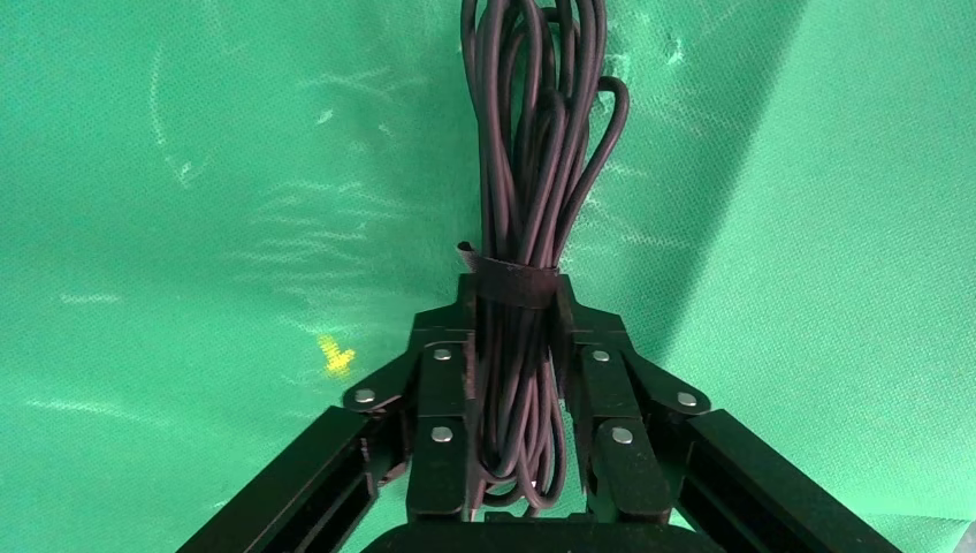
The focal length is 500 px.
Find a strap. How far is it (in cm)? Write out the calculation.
Position in the image: (517, 285)
Endpoints: (469, 268), (554, 293)
Apparent size = sqrt((554 - 469)**2 + (293 - 268)**2) = 89 px
Actual size ~ 2.6 cm
Depth = focal length * actual size / apparent size = 500 * 2.6 / 89 = 14.6 cm
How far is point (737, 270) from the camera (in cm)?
17.4
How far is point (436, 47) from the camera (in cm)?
15.2
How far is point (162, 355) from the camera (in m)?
0.171
